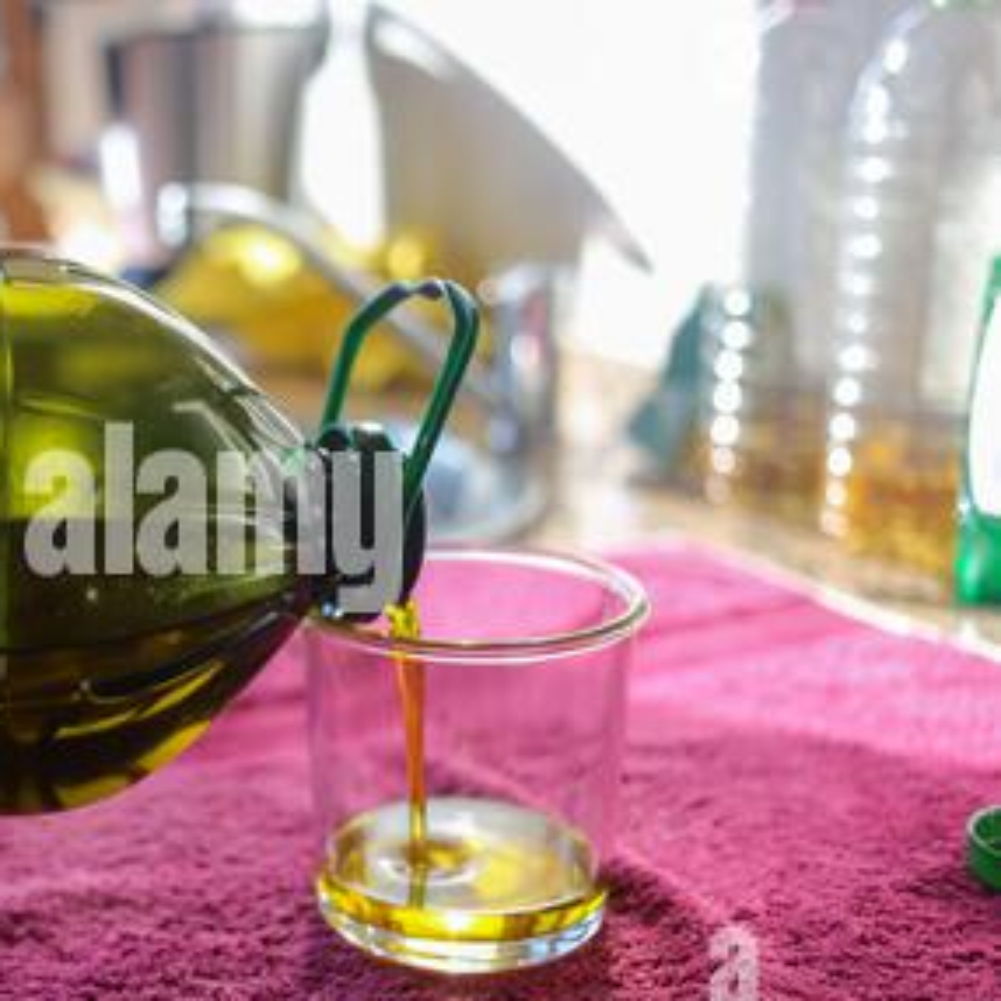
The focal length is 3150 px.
The glass tumbler measures 7.3 cm across.
